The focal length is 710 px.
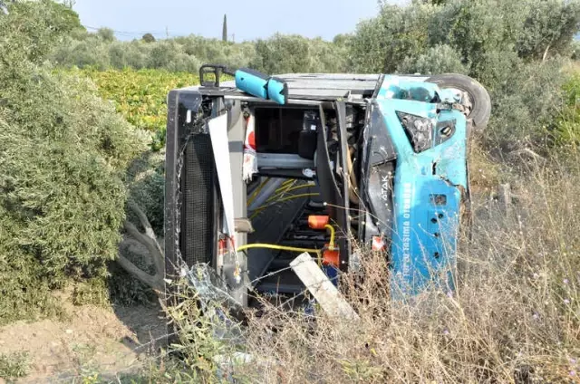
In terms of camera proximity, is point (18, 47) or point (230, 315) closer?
point (230, 315)

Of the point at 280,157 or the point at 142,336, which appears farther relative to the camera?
the point at 142,336

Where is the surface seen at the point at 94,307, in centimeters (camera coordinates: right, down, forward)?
(-199, 118, 728)

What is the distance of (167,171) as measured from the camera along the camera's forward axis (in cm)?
534

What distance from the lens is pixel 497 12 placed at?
520 inches

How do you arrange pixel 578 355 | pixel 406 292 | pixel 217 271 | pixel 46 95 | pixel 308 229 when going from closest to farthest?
pixel 578 355
pixel 406 292
pixel 217 271
pixel 46 95
pixel 308 229

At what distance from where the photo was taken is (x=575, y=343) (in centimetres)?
357

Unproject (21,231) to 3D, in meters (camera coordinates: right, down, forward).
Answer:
(-2.41, 0.35, 6.41)

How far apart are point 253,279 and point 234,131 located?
153 centimetres

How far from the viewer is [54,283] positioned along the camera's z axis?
7.08 m

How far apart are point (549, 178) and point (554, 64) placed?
27.2ft

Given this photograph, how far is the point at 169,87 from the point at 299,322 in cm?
1682

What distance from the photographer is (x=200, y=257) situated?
17.7 feet

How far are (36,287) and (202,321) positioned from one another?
3398mm

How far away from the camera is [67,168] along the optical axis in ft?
20.6

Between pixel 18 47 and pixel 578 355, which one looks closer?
pixel 578 355

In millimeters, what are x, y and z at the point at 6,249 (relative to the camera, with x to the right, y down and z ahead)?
(-2627, 534, 6613)

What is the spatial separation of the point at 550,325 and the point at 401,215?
1.68 meters

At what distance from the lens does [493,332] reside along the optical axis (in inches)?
153

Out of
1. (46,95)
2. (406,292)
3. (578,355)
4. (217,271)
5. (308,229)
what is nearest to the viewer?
(578,355)

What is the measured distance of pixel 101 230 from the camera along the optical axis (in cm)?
651

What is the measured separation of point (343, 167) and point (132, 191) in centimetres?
337

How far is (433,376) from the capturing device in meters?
3.67
